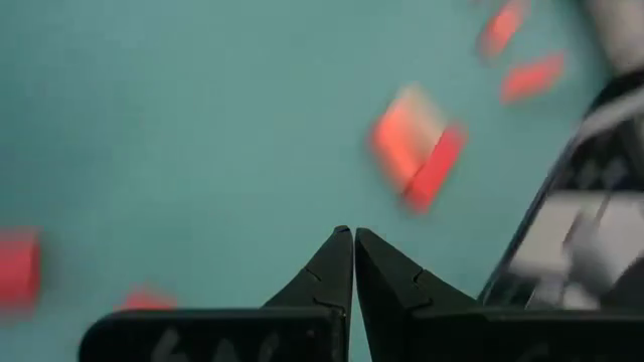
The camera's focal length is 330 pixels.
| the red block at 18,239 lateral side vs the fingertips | left |
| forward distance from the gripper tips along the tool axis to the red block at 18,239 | 5.7 cm |
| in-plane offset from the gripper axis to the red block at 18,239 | left by 17.7 cm and down by 3.3 cm |
